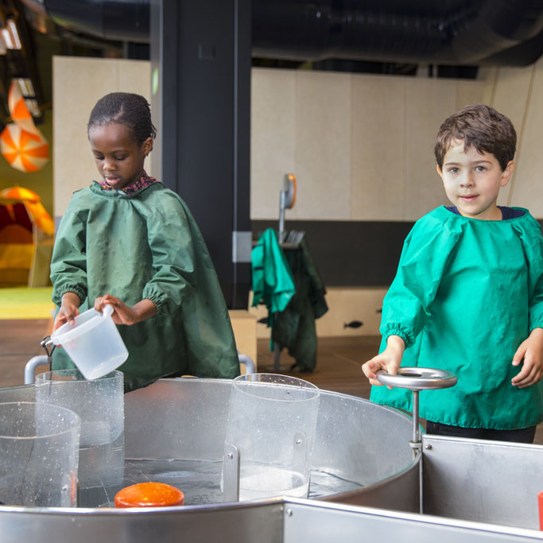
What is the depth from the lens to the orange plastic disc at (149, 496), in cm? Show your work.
Edges: (114, 497), (184, 494)
Actual span across the line of sight ≈ 7.3 cm
Apparent span = √((184 - 114)² + (497 - 494)²) = 70 px
Focal length ≈ 710 px
Distance = focal length · actual span / apparent span = 710 · 7.3 / 70 = 74.0 cm
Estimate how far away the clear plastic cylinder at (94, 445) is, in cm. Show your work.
Edges: (76, 369), (81, 506)
Actual span across the line of sight ≈ 18.1 cm
Apparent span = √((81 - 76)² + (506 - 369)²) = 137 px
Distance = focal length · actual span / apparent span = 710 · 18.1 / 137 = 93.8 cm
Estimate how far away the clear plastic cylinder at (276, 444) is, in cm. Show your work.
Edges: (270, 373), (270, 498)
Actual span across the line of sight ≈ 14.3 cm
Apparent span = 498 - 373 = 125 px
Distance = focal length · actual span / apparent span = 710 · 14.3 / 125 = 81.2 cm
